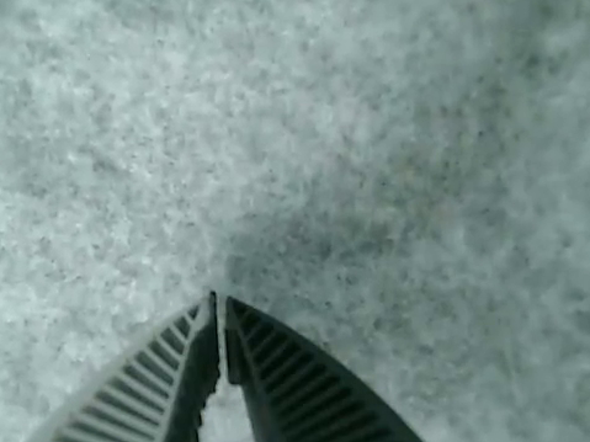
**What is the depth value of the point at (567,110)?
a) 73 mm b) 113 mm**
b

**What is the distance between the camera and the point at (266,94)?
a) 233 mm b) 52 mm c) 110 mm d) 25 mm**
c

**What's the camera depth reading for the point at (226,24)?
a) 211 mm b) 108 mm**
b

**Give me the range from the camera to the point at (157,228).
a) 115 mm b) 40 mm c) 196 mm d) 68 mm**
a

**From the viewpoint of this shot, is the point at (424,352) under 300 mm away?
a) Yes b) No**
a

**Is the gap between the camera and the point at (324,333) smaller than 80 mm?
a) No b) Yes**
a

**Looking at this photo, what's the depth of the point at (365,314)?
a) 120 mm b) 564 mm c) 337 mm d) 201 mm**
a

